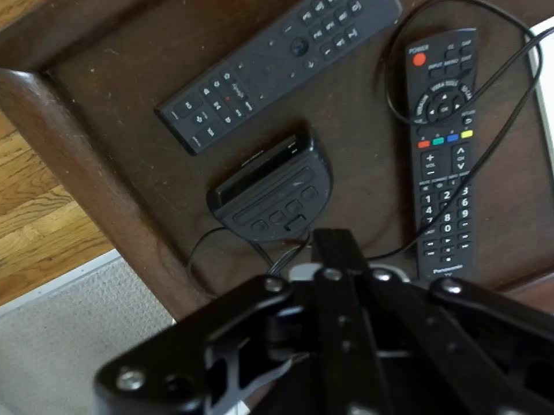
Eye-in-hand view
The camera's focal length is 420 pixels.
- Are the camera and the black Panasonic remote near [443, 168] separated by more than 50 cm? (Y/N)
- N
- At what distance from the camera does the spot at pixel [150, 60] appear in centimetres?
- 29.7 cm
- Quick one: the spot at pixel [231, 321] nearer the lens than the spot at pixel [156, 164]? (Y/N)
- Y
